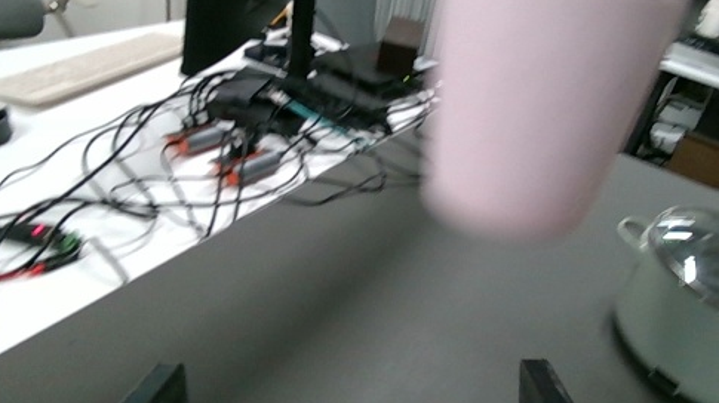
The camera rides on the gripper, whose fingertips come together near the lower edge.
Question: do i go right to grab the pink cup? (yes/no)
Answer: Yes

Question: How much approach distance remains between the fingertips and the pink cup, in m?
Answer: 0.084 meters ahead.

Question: Work out whether, in its camera frame, the gripper shifts up or down to point straight at the pink cup.
Answer: Up from the camera's view.

